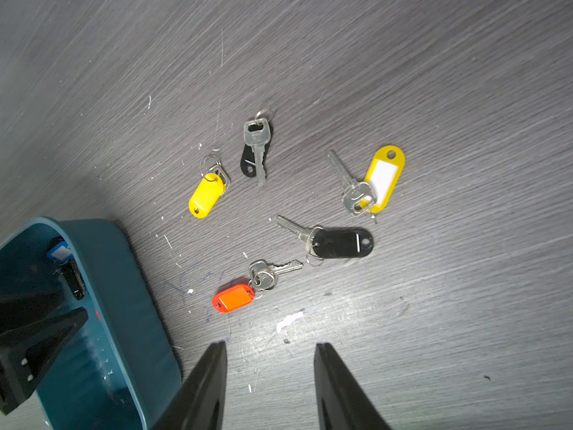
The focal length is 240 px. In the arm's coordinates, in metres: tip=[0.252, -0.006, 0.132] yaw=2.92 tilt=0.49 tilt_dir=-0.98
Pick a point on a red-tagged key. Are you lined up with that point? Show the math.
Red-tagged key: pixel (233, 298)
Spot straight below the gripper: (330, 260)
Gap right in the image ≈ -0.096 m
Gap up in the image ≈ -0.047 m
Image right, in the arm's axes = (cos(yaw), sin(yaw)) = (cos(2.92), sin(2.92)) = (-0.976, 0.220)
Image up, in the arm's axes = (-sin(yaw), cos(yaw)) = (-0.220, -0.976)
Move = gap right · image right + gap up · image up = -0.096 · (-0.976, 0.220) + (-0.047) · (-0.220, -0.976) = (0.104, 0.025) m
Goal = tip + move = (0.252, -0.006) + (0.104, 0.025) = (0.356, 0.019) m
Length of the move = √(0.104² + 0.025²) = 0.107 m
Lined up (within 0.02 m)? 0.107 ≥ 0.02, so no
